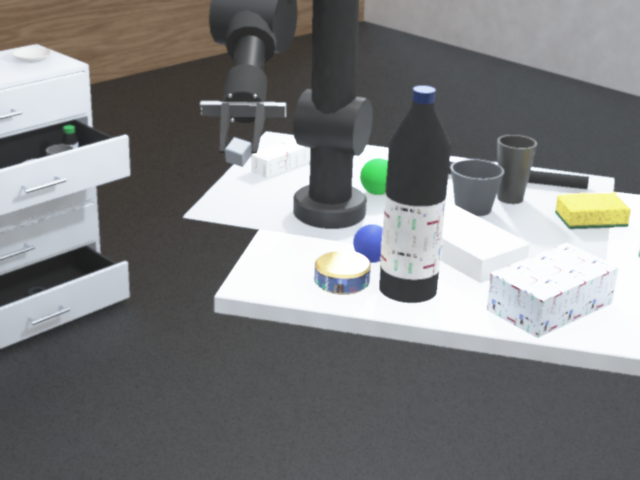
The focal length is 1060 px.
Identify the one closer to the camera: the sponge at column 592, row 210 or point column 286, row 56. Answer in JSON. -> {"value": "sponge at column 592, row 210"}
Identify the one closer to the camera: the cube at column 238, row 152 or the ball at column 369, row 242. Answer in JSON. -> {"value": "cube"}
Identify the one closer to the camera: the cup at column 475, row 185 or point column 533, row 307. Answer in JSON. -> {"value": "point column 533, row 307"}
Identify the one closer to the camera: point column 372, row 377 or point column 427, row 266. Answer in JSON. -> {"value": "point column 427, row 266"}
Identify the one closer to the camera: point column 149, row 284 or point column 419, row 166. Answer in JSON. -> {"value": "point column 419, row 166"}
